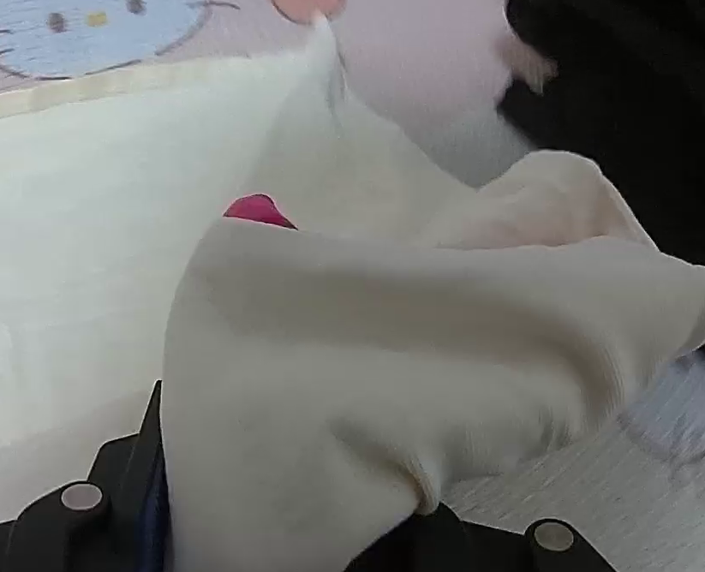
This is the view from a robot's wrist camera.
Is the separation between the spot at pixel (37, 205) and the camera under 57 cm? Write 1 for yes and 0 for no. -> 1
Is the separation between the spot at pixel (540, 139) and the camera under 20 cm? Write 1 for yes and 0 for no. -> 0
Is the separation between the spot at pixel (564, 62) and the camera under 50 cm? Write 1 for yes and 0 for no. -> 1
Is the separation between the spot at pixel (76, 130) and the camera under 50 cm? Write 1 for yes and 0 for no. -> 1
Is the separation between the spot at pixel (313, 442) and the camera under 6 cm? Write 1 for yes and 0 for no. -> 0
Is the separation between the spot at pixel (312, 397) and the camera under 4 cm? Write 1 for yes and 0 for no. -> 0
